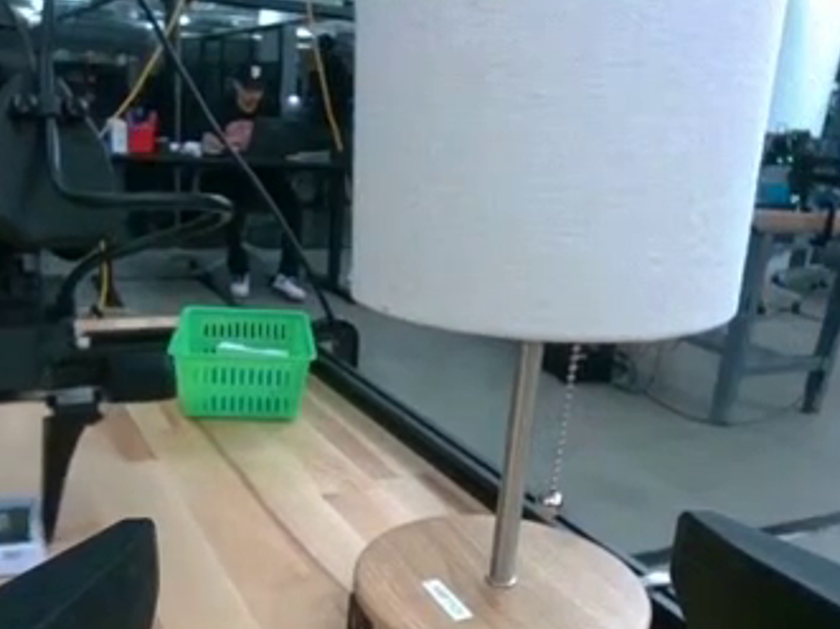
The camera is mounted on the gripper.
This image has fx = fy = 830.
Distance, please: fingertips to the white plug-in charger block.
374mm
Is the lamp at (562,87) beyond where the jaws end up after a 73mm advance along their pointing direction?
Yes
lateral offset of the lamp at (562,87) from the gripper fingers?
Right 53mm
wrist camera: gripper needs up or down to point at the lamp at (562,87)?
Up
